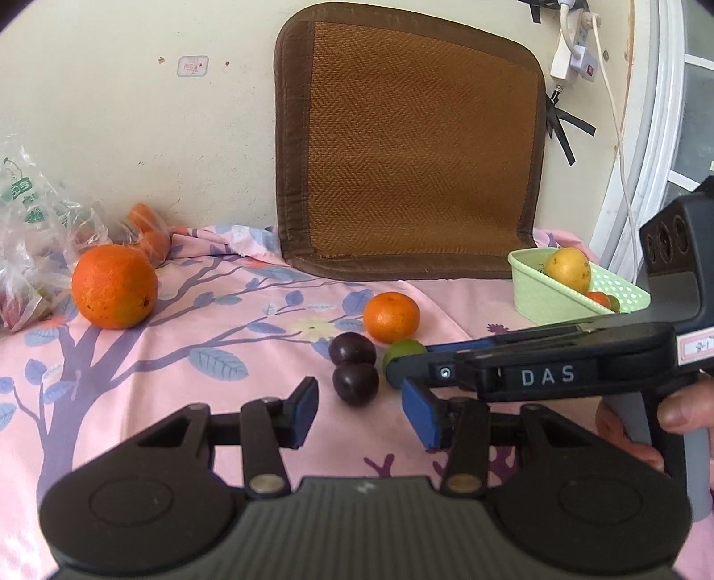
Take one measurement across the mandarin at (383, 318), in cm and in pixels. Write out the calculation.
True size ≈ 4.3 cm
Edges: (363, 325), (419, 308)
Apparent size = sqrt((419 - 363)^2 + (325 - 308)^2) = 59 px
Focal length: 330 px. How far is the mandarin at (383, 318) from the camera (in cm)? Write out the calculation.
Distance = focal length * true size / apparent size = 330 * 4.3 / 59 = 24.1 cm
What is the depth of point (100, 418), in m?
0.132
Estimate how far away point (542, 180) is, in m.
0.483
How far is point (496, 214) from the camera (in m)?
0.458
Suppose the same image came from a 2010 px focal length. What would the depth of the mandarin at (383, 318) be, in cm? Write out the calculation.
Distance = focal length * true size / apparent size = 2010 * 4.3 / 59 = 146.5 cm
